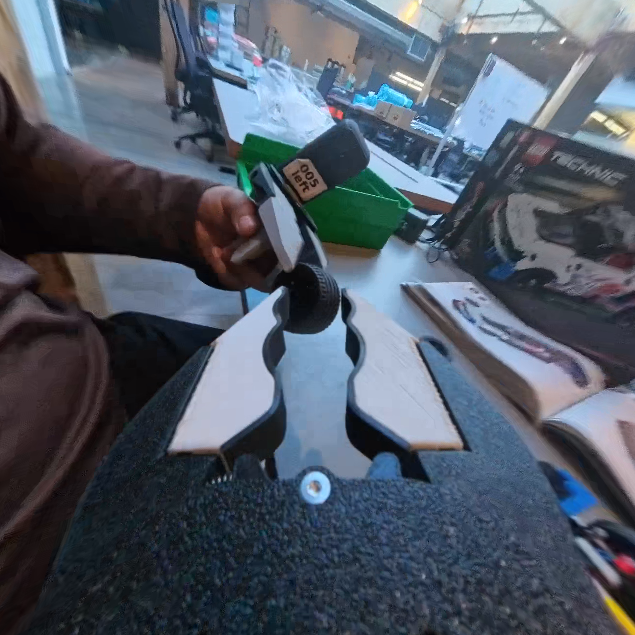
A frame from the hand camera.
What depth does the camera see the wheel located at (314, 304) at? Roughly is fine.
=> That's 0.15 meters.
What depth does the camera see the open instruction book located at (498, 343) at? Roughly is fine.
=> That's 0.37 meters.
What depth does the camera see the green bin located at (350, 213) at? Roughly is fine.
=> That's 0.47 meters.
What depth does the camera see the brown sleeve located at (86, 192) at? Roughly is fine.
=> That's 0.27 meters.
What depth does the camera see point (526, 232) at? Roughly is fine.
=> That's 0.50 meters.
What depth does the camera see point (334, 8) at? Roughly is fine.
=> That's 4.69 meters.
